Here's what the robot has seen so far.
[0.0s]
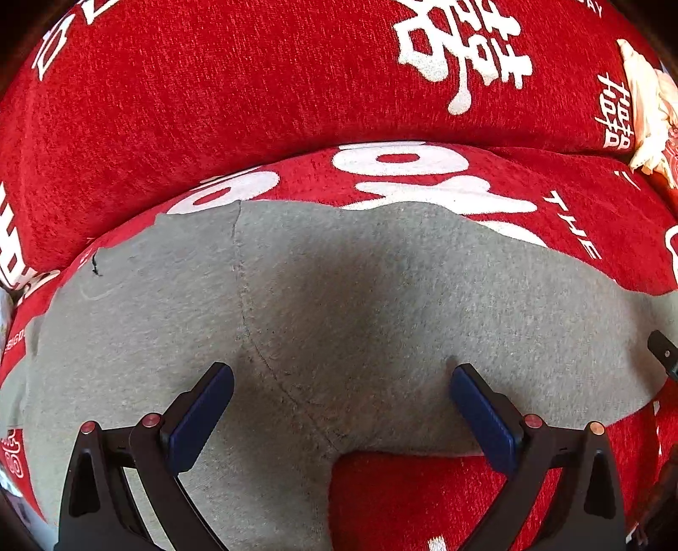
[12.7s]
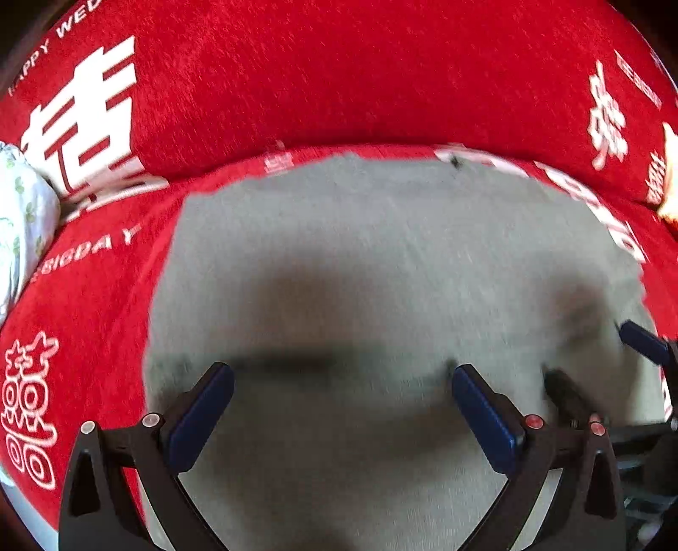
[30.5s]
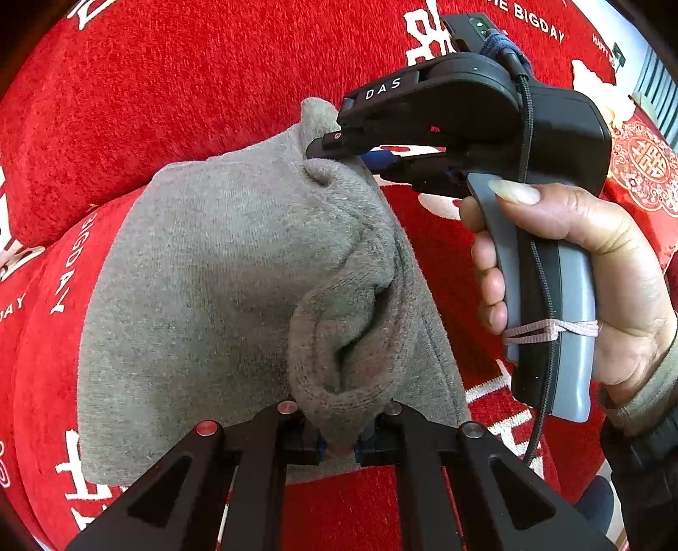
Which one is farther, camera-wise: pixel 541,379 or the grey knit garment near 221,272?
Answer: the grey knit garment near 221,272
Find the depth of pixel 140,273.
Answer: roughly 126 millimetres
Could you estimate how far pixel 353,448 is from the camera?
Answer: roughly 73 millimetres
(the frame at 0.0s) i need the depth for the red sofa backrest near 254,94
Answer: roughly 174 millimetres
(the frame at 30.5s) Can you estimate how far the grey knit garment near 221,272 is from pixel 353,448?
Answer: roughly 104 millimetres
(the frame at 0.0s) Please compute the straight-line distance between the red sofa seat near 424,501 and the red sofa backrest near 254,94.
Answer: roughly 301 millimetres
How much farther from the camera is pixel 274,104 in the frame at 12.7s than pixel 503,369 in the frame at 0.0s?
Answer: 120 millimetres
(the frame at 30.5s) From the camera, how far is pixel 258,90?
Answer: roughly 194 millimetres
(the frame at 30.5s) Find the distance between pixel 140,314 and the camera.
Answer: roughly 115 millimetres
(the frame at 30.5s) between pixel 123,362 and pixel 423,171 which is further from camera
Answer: pixel 423,171
